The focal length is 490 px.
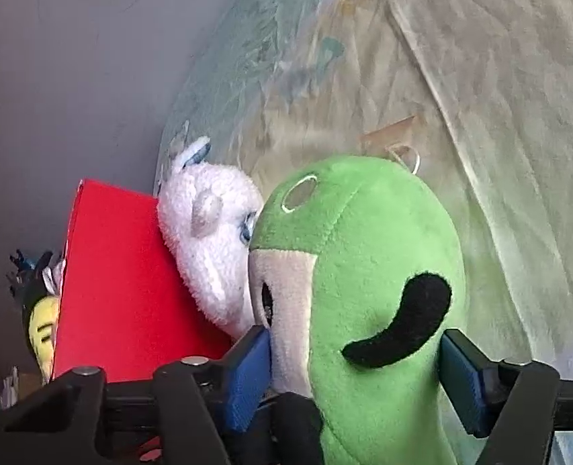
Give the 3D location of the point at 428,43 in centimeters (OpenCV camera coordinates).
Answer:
(6.7, -9.2, 22.3)

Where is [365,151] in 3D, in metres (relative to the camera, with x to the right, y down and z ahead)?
(0.040, -0.041, 0.251)

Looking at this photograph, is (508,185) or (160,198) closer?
(508,185)

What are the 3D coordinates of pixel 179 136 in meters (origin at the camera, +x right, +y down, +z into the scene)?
(-0.151, -0.132, 0.684)

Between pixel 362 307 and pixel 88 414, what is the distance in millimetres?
71

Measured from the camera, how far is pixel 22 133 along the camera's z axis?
2.712ft

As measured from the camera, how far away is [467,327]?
0.165 meters

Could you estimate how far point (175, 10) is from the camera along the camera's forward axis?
0.653 meters

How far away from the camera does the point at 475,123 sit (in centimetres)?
18.3

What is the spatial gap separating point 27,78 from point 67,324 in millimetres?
600

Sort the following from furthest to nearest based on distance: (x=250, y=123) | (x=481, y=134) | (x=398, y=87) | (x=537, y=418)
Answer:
(x=250, y=123)
(x=398, y=87)
(x=481, y=134)
(x=537, y=418)

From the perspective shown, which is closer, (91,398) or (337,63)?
(91,398)

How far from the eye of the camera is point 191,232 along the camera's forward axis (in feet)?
1.027

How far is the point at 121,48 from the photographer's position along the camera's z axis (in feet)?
2.299

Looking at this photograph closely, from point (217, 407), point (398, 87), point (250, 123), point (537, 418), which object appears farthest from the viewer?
point (250, 123)

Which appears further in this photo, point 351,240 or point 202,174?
point 202,174

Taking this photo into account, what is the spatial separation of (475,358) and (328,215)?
0.051 m

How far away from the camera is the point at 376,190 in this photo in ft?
0.424

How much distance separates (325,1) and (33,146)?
2.358 ft

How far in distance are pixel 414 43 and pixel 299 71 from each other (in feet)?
0.449

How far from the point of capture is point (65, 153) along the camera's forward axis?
0.879 m

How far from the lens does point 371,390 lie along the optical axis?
0.120m

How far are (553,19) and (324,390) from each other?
151 millimetres
